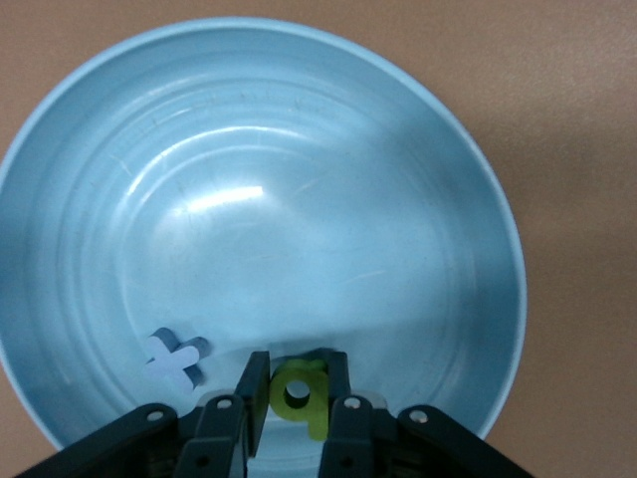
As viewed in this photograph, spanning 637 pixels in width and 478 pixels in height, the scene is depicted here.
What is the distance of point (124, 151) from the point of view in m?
0.151

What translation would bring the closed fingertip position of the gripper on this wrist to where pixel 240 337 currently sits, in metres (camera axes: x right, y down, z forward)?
(-0.024, -0.022, 0.001)

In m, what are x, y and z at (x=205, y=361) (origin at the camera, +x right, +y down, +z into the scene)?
(-0.051, 0.052, 0.169)

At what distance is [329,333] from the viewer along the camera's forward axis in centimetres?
16.1

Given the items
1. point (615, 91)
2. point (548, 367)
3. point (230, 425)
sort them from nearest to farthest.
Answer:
point (230, 425) < point (615, 91) < point (548, 367)

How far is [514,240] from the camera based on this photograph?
12.5 cm

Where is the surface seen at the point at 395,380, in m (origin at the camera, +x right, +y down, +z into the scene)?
(0.031, 0.057, 0.160)

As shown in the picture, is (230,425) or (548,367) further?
(548,367)

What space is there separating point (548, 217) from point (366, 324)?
0.083 meters

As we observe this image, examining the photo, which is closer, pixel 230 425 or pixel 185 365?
pixel 230 425

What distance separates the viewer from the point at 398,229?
5.89 inches

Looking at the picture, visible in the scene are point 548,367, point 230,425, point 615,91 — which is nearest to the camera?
point 230,425

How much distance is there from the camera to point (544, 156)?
0.474ft

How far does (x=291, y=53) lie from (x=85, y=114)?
0.078 metres

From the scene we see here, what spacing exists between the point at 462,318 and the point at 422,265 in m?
0.025

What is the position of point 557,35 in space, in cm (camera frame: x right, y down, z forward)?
(8.4, -7.4, 13.6)

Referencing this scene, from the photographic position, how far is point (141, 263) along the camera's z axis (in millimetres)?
162

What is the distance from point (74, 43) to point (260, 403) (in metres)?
0.157

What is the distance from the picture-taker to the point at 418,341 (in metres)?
0.156

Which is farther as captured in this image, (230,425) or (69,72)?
(69,72)

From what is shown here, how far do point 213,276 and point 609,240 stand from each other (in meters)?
0.158

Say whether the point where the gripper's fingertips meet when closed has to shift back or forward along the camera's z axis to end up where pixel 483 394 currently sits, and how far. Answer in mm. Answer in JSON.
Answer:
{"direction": "back", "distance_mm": 24}

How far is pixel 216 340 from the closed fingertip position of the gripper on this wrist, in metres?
0.041

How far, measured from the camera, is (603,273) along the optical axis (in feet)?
0.495

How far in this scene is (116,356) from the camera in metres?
0.170

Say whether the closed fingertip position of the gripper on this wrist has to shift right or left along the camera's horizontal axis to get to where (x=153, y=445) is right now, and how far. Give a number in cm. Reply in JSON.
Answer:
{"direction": "left", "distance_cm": 3.5}

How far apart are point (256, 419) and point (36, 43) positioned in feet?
0.554
